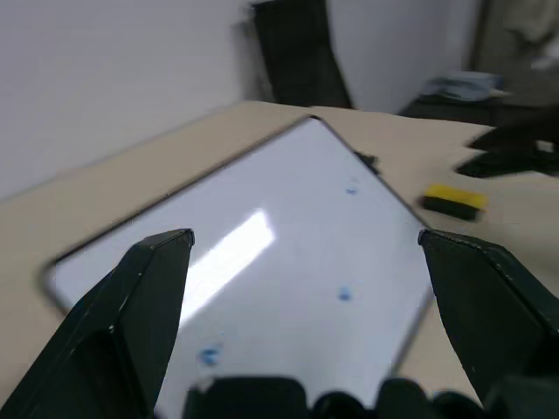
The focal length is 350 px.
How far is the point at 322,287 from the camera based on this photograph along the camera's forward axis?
260 mm

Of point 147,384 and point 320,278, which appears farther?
point 320,278

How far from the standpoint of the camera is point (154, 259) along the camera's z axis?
74 millimetres

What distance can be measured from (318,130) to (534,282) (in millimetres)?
304

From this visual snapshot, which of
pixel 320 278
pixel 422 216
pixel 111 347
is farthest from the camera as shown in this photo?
pixel 422 216

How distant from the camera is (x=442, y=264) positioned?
0.304 feet

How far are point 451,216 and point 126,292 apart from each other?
0.444 metres

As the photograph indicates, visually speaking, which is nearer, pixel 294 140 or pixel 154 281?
pixel 154 281

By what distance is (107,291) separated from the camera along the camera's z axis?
6.5 centimetres

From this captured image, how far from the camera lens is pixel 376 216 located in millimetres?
338

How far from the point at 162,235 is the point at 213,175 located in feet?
0.574

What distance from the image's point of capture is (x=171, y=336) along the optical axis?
0.084 metres

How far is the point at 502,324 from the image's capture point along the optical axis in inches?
2.68

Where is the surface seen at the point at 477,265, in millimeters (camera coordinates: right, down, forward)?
(44, 12, 76)

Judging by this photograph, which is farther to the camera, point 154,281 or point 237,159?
point 237,159

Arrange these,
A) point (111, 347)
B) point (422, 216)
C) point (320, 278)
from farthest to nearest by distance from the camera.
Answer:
point (422, 216)
point (320, 278)
point (111, 347)

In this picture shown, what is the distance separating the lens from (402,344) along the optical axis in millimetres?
277

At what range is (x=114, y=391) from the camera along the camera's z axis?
6.2 centimetres

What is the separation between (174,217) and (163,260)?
6.28 inches

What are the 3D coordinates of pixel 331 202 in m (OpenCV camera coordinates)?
(0.047, -0.007, 0.313)

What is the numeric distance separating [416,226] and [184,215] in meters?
0.248

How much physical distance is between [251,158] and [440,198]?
10.70 inches

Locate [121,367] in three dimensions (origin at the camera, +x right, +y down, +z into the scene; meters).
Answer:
(-0.029, 0.028, 0.062)
